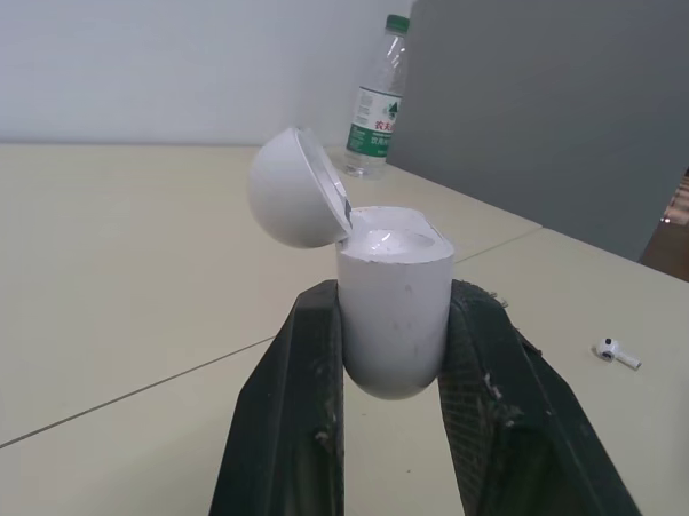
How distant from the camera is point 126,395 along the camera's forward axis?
21.2 centimetres

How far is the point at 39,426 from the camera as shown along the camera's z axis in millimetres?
189

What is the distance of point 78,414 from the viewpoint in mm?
197

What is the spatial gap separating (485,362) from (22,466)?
0.189 meters

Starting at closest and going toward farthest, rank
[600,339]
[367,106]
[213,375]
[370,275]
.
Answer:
[370,275]
[213,375]
[600,339]
[367,106]

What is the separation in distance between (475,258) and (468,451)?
43.1 centimetres

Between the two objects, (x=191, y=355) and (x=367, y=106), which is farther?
(x=367, y=106)

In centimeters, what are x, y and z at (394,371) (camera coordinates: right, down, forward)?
(0.9, 1.9, 7.7)

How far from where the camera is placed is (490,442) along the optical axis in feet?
0.204

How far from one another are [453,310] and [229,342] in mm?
206

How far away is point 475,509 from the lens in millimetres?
68

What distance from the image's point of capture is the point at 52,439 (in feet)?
0.602

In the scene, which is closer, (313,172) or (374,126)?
(313,172)

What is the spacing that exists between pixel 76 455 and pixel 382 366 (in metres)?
0.163

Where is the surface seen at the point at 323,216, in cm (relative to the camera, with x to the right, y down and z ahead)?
(-0.4, -0.7, 7.7)

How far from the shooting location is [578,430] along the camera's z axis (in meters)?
0.060

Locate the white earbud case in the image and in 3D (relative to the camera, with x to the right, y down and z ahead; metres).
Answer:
(395, 308), at (0.008, 0.008, 0.073)

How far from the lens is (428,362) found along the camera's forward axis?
7.7 centimetres
